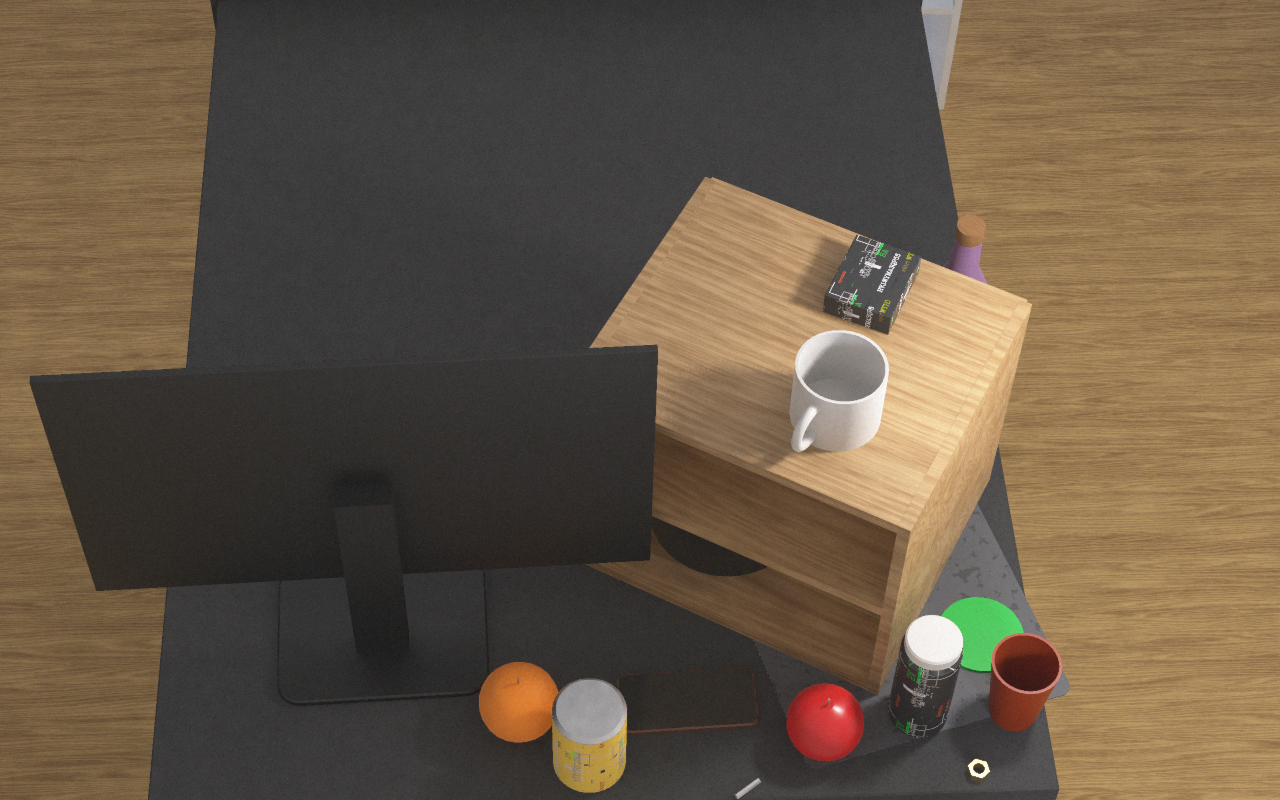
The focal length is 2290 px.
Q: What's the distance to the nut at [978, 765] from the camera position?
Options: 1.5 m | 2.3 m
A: 2.3 m
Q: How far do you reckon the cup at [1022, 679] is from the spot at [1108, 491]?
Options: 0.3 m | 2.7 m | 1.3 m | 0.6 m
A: 1.3 m
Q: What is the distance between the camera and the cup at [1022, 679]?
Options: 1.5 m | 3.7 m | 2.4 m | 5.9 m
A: 2.4 m
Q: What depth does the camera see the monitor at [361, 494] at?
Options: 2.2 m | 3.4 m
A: 2.2 m
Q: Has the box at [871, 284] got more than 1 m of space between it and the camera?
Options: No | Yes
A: Yes
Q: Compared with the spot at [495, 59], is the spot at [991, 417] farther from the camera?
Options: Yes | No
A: No
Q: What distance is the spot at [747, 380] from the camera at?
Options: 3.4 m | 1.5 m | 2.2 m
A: 2.2 m
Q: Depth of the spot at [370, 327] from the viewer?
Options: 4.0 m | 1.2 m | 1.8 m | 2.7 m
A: 2.7 m
